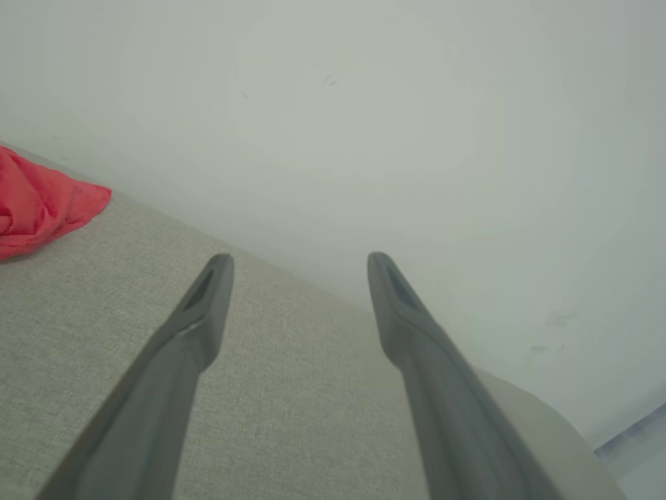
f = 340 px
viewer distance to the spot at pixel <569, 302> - 798 millimetres.
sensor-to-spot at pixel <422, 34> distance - 527 millimetres.
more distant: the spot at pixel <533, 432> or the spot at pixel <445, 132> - The spot at pixel <445, 132>.
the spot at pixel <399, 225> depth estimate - 676 millimetres.
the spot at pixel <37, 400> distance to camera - 190 millimetres.
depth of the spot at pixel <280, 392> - 301 millimetres.
